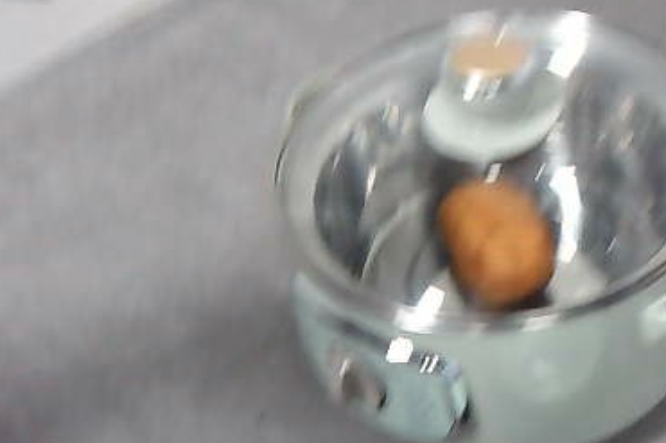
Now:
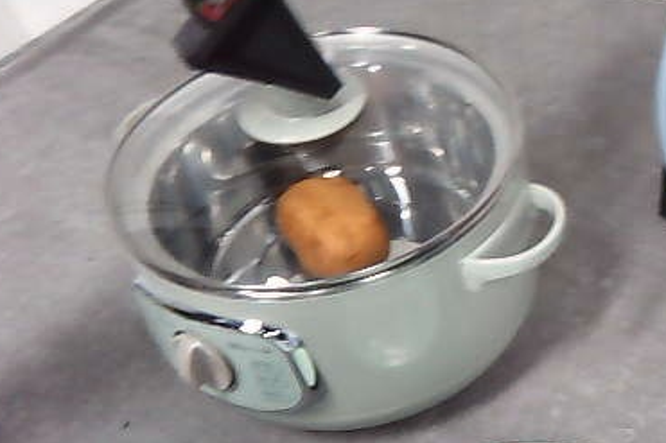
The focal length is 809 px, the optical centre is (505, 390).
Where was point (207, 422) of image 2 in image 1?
[340, 427]
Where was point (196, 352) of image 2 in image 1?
[350, 366]
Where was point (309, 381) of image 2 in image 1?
[458, 413]
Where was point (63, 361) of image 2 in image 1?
[202, 339]
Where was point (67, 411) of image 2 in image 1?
[202, 394]
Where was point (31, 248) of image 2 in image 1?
[178, 210]
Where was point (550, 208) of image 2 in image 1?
out of view
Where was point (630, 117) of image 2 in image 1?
out of view
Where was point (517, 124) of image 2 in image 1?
out of view
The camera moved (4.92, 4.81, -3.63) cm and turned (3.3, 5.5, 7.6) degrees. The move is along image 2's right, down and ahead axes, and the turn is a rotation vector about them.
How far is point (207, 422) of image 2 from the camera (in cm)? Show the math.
In image 1: (340, 427)
Lens distortion: small
With the camera's turn undone = (340, 427) rotated by (-3.3, -5.5, -7.6) degrees = (266, 503)
Shift in y = 503 - 422 = 81 px
Pixels from centre = 503 - 390 = 113 px
Depth = (focal length * move down - pixels from centre * move ahead) / shift = (809 * 4.81 - 113 * (-3.63)) / 81 = (3891.29 - (-410.19)) / 81 = 4301.48 / 81 = 53.1 cm
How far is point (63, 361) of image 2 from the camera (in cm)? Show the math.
In image 1: (202, 339)
Lens distortion: small
With the camera's turn undone = (202, 339) rotated by (-3.3, -5.5, -7.6) degrees = (109, 432)
Shift in y = 432 - 361 = 71 px
Pixels from centre = 432 - 390 = 42 px
Depth = (focal length * move down - pixels from centre * move ahead) / shift = (809 * 4.81 - 42 * (-3.63)) / 71 = (3891.29 - (-152.46)) / 71 = 4043.75 / 71 = 57.0 cm
